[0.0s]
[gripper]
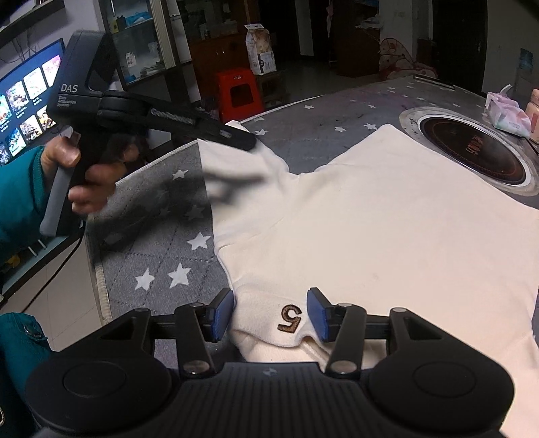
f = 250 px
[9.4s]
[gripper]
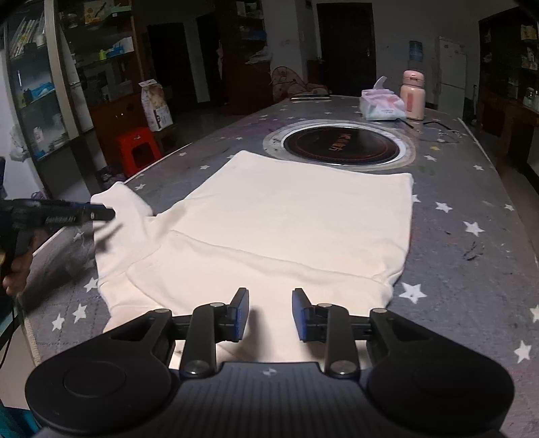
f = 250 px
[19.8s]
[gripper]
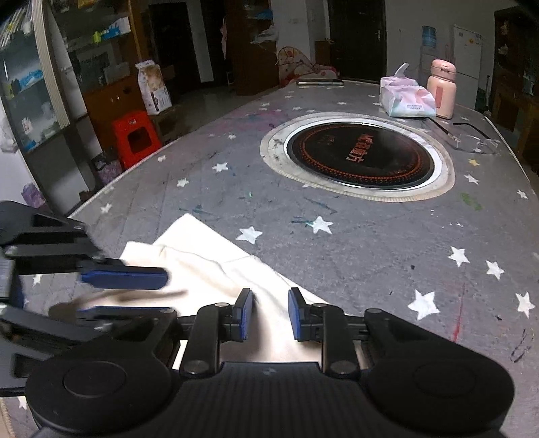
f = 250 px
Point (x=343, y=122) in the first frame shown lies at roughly 38.2cm from the camera.
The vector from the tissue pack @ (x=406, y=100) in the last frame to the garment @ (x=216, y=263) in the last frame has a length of 51.7cm.
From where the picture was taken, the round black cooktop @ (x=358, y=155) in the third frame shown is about 34.4cm away.
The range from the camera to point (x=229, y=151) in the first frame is 33.1cm.
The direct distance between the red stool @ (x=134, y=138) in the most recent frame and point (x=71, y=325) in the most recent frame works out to 196.5cm.
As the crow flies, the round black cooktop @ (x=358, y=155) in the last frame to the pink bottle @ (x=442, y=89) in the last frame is 36.9cm.
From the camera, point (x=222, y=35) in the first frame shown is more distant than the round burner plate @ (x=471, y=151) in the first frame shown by 137.9cm.
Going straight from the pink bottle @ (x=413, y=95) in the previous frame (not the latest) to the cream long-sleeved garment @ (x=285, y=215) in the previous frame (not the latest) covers 60.6cm.
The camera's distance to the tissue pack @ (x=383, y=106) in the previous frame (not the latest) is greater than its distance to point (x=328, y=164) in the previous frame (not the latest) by 15.8cm.
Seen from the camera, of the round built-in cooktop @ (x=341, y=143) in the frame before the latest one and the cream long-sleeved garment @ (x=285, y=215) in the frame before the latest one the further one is the round built-in cooktop.
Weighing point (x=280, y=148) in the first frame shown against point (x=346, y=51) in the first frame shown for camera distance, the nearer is point (x=280, y=148) in the first frame shown.
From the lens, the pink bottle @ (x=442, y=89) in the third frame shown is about 41.8cm away.
